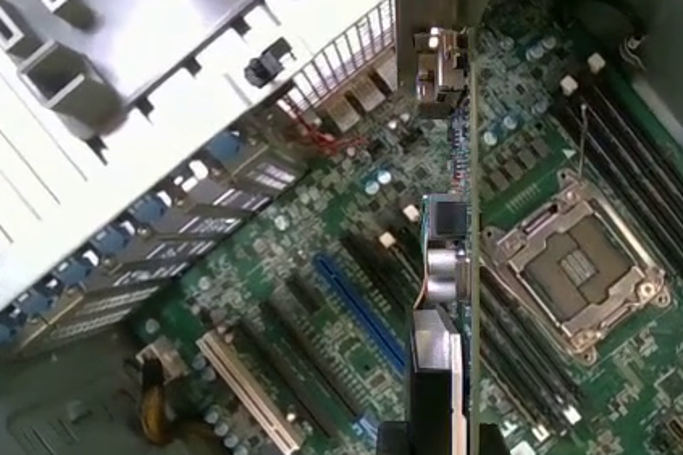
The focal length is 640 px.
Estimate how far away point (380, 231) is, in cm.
37.5
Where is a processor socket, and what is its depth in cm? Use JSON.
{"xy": [572, 260], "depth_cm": 37.4}
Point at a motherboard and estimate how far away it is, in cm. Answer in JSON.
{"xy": [643, 341], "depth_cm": 37.6}
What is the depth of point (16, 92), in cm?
39.9
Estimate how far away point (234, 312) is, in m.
0.378
